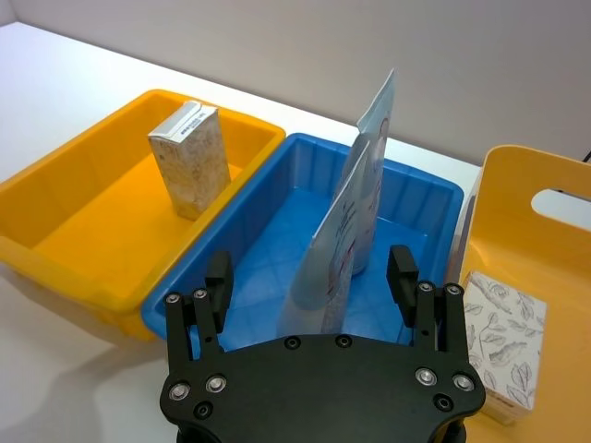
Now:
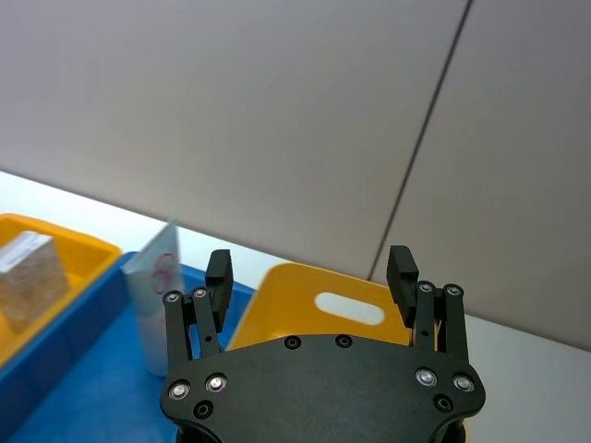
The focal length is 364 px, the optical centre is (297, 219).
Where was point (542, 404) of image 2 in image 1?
out of view
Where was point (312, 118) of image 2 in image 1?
out of view
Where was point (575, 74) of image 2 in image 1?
out of view
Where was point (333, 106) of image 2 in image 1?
out of view
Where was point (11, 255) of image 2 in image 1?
[181, 124]
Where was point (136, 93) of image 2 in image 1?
out of view
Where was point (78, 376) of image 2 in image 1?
[251, 266]
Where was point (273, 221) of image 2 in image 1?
[448, 108]
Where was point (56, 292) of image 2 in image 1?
[219, 175]
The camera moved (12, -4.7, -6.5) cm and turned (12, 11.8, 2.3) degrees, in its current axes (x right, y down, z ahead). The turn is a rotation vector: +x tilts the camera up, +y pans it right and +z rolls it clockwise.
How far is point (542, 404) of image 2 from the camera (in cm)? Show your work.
Match in image 1: out of view, so can't triangulate
Estimated depth ≈ 44.5 cm
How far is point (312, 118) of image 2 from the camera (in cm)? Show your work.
Match in image 1: out of view, so can't triangulate
Estimated depth ≈ 43.7 cm
